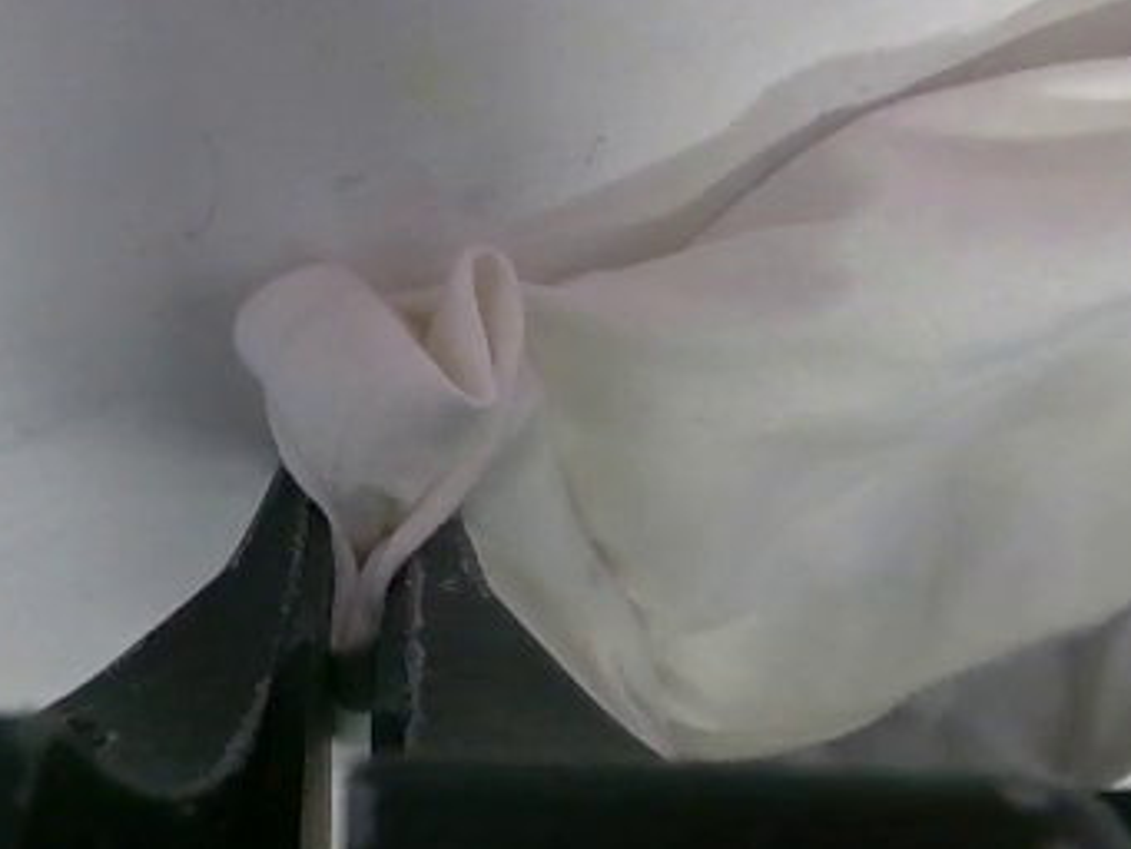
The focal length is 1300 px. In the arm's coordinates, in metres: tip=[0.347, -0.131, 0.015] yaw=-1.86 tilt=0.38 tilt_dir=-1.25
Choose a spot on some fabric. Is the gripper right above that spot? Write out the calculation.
Fabric: pixel (1059, 402)
Spot straight below the gripper: (364, 458)
Offset right in the image ≈ 0.090 m
Offset up in the image ≈ -0.004 m
Image right, in the arm's axes = (cos(yaw), sin(yaw)) = (cos(-1.86), sin(-1.86)) = (-0.285, -0.958)
Image up, in the arm's axes = (-sin(yaw), cos(yaw)) = (0.958, -0.285)
Move = offset right * image right + offset up * image up = 0.090 * (-0.285, -0.958) + (-0.004) * (0.958, -0.285) = (-0.029, -0.085) m
Goal = tip + move = (0.347, -0.131) + (-0.029, -0.085) = (0.318, -0.216) m
Distance to move = sqrt((-0.029)^2 + (-0.085)^2) = 0.090 m
Lined up (within 0.02 m)? 0.090 >= 0.02, so no
